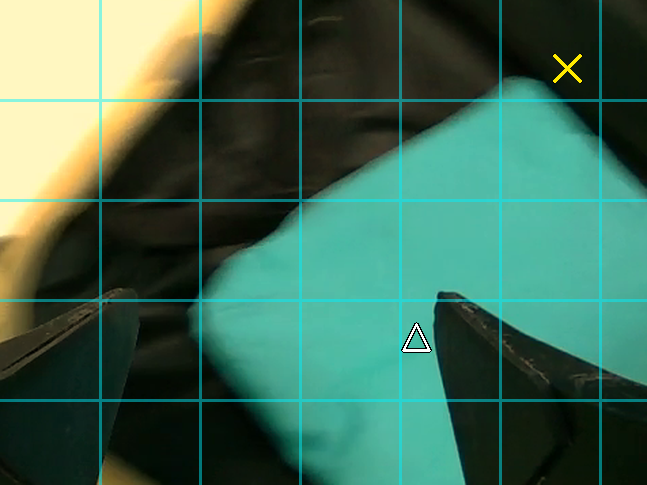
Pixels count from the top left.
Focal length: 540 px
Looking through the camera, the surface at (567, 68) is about 38 cm away.
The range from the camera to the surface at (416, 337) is 34 cm.
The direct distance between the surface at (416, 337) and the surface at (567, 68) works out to 22 cm.
